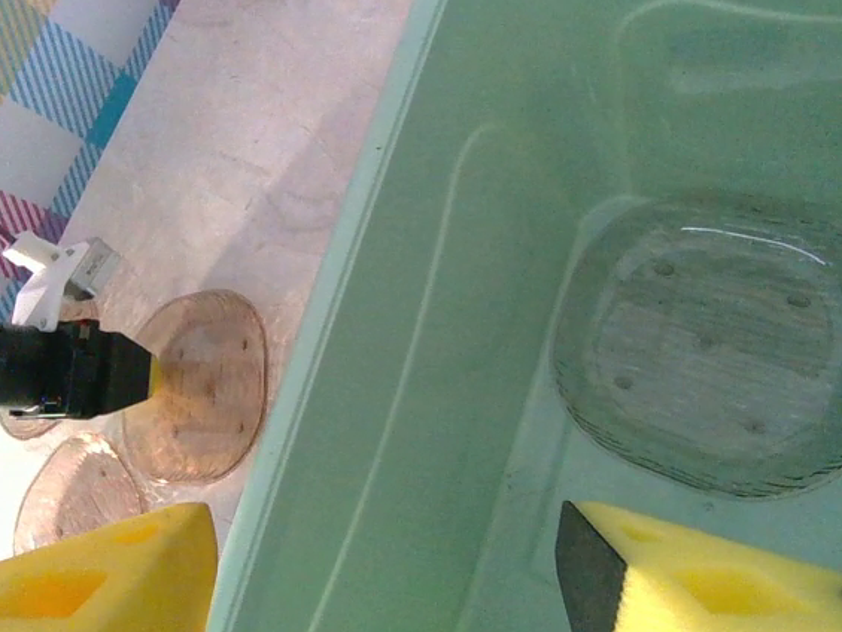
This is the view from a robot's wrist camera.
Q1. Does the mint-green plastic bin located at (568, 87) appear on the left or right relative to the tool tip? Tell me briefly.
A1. I'm going with right.

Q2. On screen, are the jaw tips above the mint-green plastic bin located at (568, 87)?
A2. No.

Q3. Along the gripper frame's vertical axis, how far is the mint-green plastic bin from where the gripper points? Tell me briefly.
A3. You need 1.9 inches up.

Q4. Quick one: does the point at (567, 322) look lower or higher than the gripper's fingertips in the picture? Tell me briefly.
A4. In the picture, the point at (567, 322) appears higher than the gripper's fingertips.

